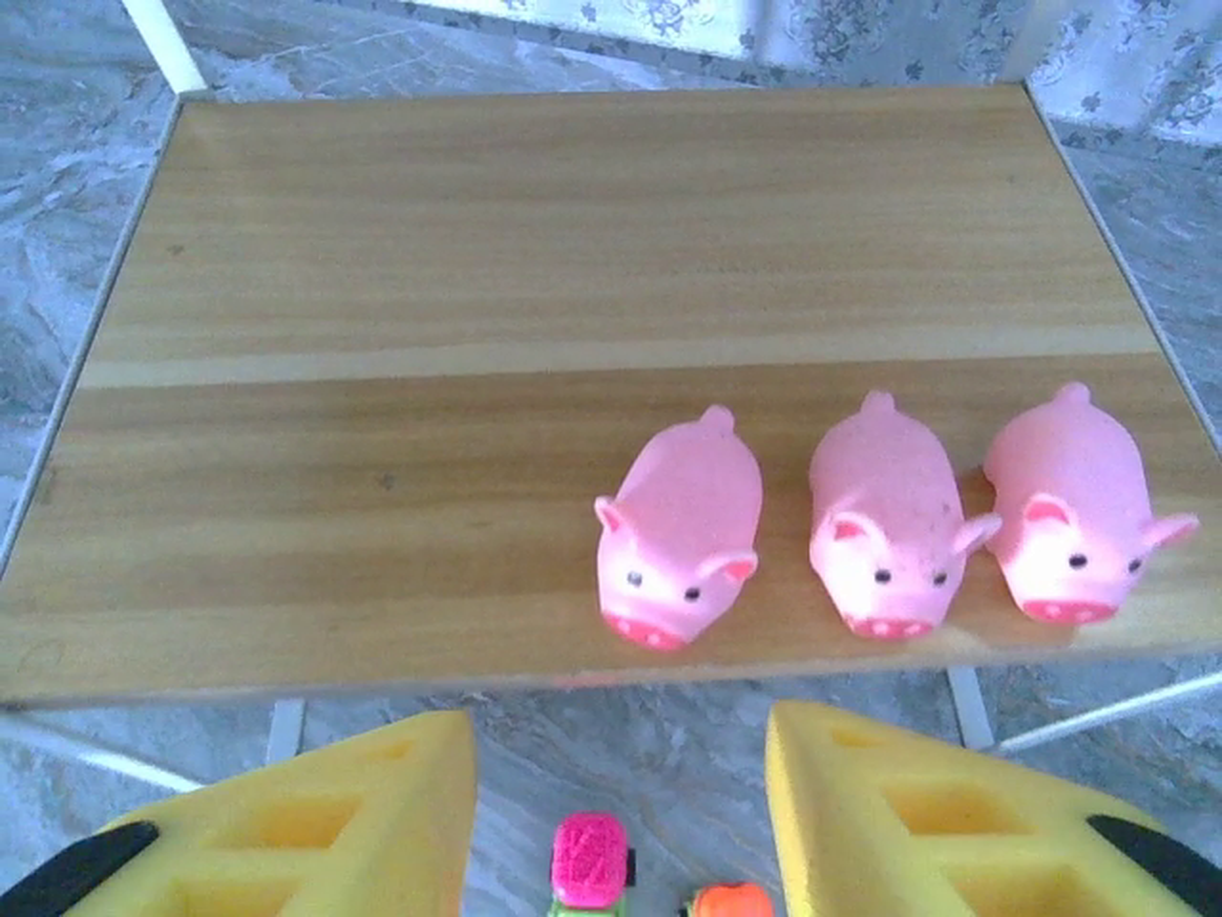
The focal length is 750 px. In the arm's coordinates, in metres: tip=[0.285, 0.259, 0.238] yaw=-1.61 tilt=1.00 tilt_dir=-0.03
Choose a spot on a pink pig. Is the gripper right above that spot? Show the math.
Pink pig: pixel (676, 549)
Spot straight below the gripper: (630, 856)
Offset right in the image ≈ 0.010 m
Offset up in the image ≈ 0.042 m
Image right, in the arm's axes = (cos(yaw), sin(yaw)) = (cos(-1.61), sin(-1.61)) = (-0.039, -0.999)
Image up, in the arm's axes = (-sin(yaw), cos(yaw)) = (0.999, -0.039)
Move = offset right × image right + offset up × image up = 0.010 × (-0.039, -0.999) + 0.042 × (0.999, -0.039) = (0.042, -0.012) m
Target = tip + move = (0.285, 0.259) + (0.042, -0.012) = (0.327, 0.247) m
Distance to move = √(0.042² + (-0.012)²) = 0.044 m
Lined up (within 0.02 m)? 0.044 ≥ 0.02, so no
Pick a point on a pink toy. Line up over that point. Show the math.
Pink toy: pixel (1079, 533)
Spot straight below the gripper: (630, 856)
Offset right in the image ≈ 0.090 m
Offset up in the image ≈ 0.045 m
Image right, in the arm's axes = (cos(yaw), sin(yaw)) = (cos(-1.61), sin(-1.61)) = (-0.039, -0.999)
Image up, in the arm's axes = (-sin(yaw), cos(yaw)) = (0.999, -0.039)
Move = offset right × image right + offset up × image up = 0.090 × (-0.039, -0.999) + 0.045 × (0.999, -0.039) = (0.041, -0.092) m
Target = tip + move = (0.285, 0.259) + (0.041, -0.092) = (0.326, 0.167) m
Distance to move = √(0.041² + (-0.092)²) = 0.101 m
Lined up before moving (within 0.02 m)? 0.101 ≥ 0.02, so no
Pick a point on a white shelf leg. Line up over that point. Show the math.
White shelf leg: pixel (65, 746)
Spot straight below the gripper: (630, 856)
Offset right in the image ≈ -0.136 m
Offset up in the image ≈ 0.019 m
Image right, in the arm's axes = (cos(yaw), sin(yaw)) = (cos(-1.61), sin(-1.61)) = (-0.039, -0.999)
Image up, in the arm's axes = (-sin(yaw), cos(yaw)) = (0.999, -0.039)
Move = offset right × image right + offset up × image up = -0.136 × (-0.039, -0.999) + 0.019 × (0.999, -0.039) = (0.024, 0.135) m
Target = tip + move = (0.285, 0.259) + (0.024, 0.135) = (0.309, 0.394) m
Distance to move = √(0.024² + 0.135²) = 0.137 m
Lined up before moving (within 0.02 m)? 0.137 ≥ 0.02, so no
